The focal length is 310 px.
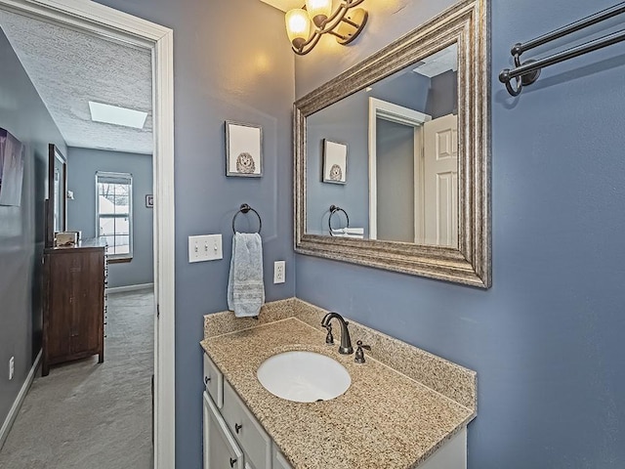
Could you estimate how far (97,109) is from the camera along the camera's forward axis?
134 inches

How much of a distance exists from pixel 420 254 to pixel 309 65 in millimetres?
1155

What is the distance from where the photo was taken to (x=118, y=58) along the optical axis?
2.25 meters

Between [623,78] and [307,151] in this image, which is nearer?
[623,78]

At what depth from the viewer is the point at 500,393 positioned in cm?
86

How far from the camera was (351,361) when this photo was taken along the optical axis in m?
1.22

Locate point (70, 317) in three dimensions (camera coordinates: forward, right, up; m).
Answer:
(2.82, -2.21, -0.75)

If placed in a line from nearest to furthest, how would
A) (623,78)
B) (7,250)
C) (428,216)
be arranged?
(623,78), (428,216), (7,250)

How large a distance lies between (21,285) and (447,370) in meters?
3.06

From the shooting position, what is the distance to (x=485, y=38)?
86cm

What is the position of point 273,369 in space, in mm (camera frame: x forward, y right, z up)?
(1279, -160, -560)

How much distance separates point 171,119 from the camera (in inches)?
54.0

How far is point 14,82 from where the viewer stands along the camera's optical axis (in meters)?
2.23

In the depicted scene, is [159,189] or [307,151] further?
[307,151]

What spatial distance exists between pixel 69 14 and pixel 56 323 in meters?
2.66

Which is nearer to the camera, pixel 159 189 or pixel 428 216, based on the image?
pixel 428 216

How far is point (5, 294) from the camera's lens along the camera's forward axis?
79.4 inches

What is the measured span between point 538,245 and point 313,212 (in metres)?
1.01

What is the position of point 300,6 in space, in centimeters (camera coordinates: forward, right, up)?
(163, -6, 120)

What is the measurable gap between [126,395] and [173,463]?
1.35 m

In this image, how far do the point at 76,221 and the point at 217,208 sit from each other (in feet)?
17.2

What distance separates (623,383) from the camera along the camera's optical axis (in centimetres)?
66

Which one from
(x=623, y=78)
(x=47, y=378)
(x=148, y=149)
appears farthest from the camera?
(x=148, y=149)
